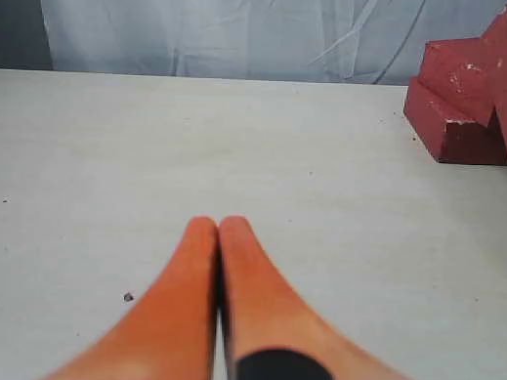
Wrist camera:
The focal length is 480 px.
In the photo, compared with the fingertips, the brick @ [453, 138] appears higher.
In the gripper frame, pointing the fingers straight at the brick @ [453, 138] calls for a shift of 242 millimetres to the right and 111 millimetres down.
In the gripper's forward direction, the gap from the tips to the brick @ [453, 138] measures 354 millimetres.
